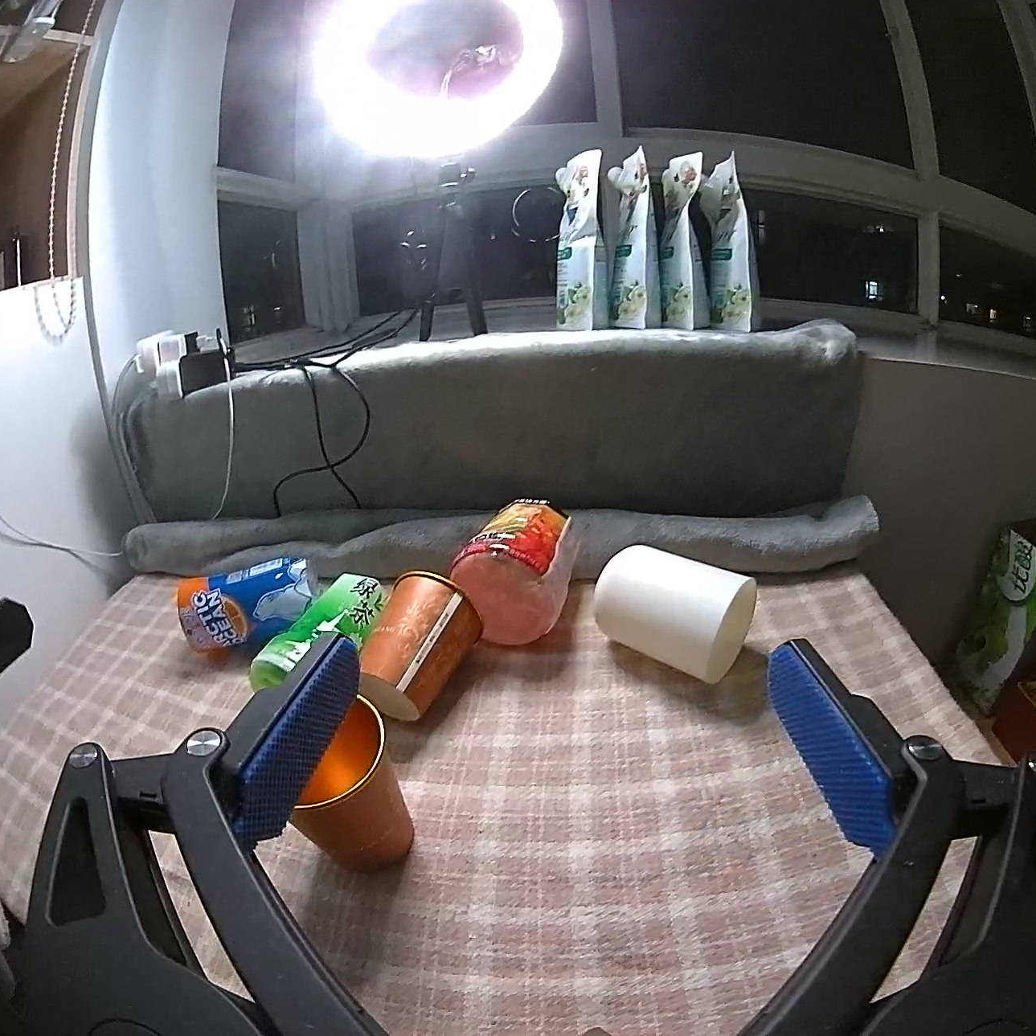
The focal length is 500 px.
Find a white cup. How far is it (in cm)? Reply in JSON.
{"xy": [677, 611], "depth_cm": 29.2}
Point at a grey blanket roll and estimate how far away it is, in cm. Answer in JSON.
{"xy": [637, 530], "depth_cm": 41.3}
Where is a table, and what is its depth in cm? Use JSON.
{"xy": [637, 836], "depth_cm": 20.8}
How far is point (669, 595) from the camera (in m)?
0.300
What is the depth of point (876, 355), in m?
0.390
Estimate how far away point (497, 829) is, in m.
0.216
